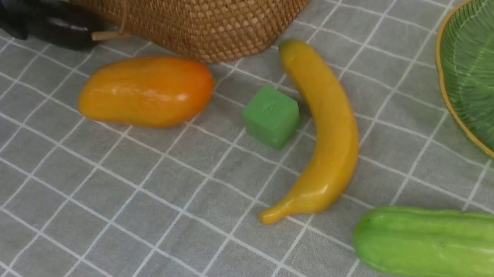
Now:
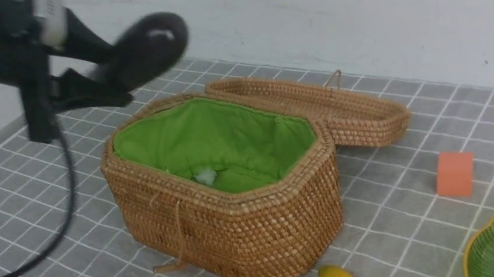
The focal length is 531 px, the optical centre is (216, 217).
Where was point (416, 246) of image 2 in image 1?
[388, 23]
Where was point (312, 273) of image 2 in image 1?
[272, 49]
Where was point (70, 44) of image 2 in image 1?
moved
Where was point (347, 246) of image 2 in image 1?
[313, 21]
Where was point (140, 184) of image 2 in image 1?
out of view
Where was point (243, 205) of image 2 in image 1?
out of view
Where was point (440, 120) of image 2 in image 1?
out of view
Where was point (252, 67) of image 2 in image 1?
out of view
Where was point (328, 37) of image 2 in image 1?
out of view
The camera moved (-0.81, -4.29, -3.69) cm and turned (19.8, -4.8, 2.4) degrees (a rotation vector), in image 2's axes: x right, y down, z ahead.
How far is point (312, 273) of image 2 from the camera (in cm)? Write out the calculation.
Match in image 1: (272, 49)
Lens distortion: small
Corrected for the turn = (272, 49) rotated by (-19.8, 4.8, -2.4) degrees = (311, 234)
Disparity in y = 234 - 273 = -39 px
Pixels from centre = 234 - 217 = 17 px
Depth = (focal length * move down - pixels from centre * move ahead) / disparity = (531 * (-4.29) - 17 * (-3.69)) / (-39) = (-2277.99 - (-62.73)) / (-39) = -2215.26 / (-39) = 56.8 cm
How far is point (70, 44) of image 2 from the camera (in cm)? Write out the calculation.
Match in image 1: it moved, so can't triangulate
Depth ≈ 45.3 cm
